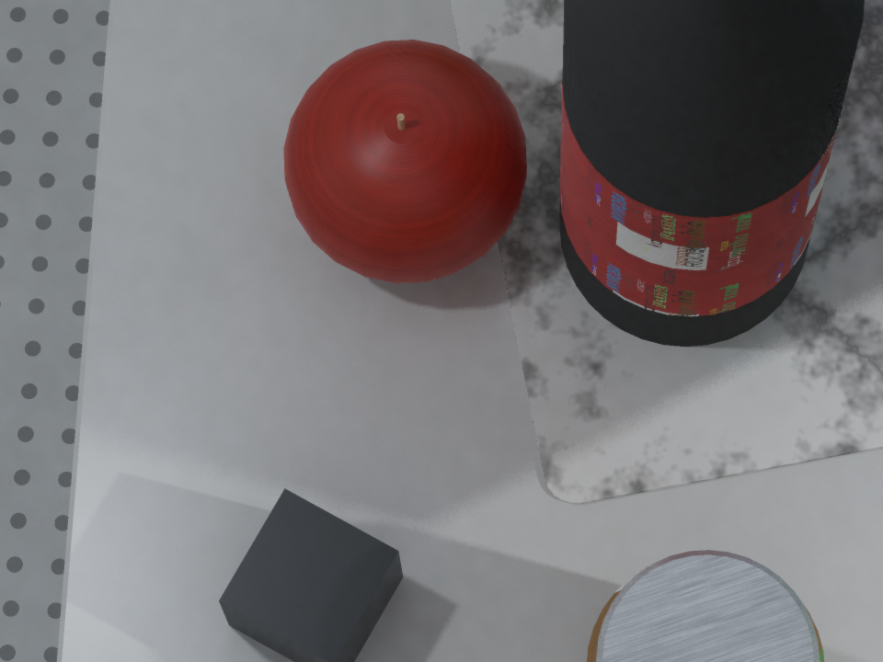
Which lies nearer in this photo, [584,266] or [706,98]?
[706,98]

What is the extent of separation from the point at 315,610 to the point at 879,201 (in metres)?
0.252

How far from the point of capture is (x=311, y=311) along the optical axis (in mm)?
1335

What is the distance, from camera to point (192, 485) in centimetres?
132.0

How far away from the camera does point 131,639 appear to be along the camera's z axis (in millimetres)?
1306

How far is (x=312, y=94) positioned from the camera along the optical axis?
129.1 cm

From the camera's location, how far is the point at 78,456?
52.11 inches

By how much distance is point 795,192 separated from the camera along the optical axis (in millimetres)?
1186

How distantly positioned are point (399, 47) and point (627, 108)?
20.1 cm

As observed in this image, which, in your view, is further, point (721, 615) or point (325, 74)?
point (325, 74)

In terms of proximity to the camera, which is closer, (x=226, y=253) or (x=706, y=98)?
(x=706, y=98)

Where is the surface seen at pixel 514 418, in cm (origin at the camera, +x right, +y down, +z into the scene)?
(2.5, 3.1, 132.3)

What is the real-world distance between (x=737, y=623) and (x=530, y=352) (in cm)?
17.4

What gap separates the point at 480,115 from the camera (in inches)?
50.27

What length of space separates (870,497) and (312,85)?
0.239 m

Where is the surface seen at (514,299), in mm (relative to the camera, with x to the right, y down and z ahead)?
(26, -11, 1332)

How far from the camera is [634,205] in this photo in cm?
118.4
